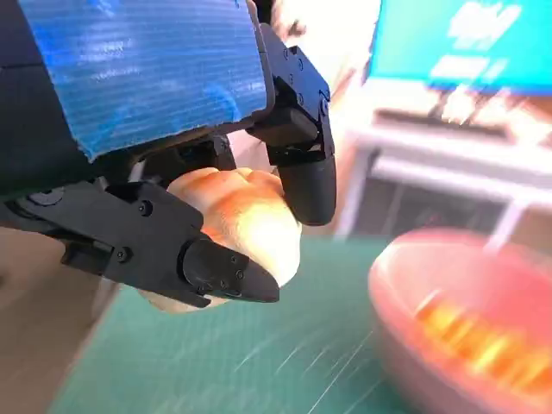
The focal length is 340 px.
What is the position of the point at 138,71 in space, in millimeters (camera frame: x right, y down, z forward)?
(-23, -23, 56)

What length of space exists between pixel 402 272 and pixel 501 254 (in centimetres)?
10.8

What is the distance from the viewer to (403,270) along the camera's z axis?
328mm

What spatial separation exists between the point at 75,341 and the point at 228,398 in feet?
3.58

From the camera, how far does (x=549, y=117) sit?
1.03 m

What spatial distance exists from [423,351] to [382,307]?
43 millimetres

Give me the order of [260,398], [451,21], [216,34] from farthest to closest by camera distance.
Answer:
[451,21]
[260,398]
[216,34]

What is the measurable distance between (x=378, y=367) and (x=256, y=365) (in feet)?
0.37

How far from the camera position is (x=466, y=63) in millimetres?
982

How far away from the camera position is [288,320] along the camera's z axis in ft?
1.13

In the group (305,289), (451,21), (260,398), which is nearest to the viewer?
(260,398)

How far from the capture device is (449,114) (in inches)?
42.18

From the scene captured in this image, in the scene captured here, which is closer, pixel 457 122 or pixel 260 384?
pixel 260 384

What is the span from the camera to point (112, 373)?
10.63 inches

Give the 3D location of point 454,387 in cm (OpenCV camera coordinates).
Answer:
(11.1, 11.1, 20.8)

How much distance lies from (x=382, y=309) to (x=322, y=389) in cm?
9.2

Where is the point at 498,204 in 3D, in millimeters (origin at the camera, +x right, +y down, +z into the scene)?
(766, -15, 1150)

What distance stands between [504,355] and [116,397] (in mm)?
293

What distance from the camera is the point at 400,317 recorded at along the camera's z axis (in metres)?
0.24

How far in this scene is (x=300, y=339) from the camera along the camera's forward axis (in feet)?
1.07

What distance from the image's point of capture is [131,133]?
0.06 meters

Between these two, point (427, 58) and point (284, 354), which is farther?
point (427, 58)

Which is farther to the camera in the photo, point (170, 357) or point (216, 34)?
point (170, 357)
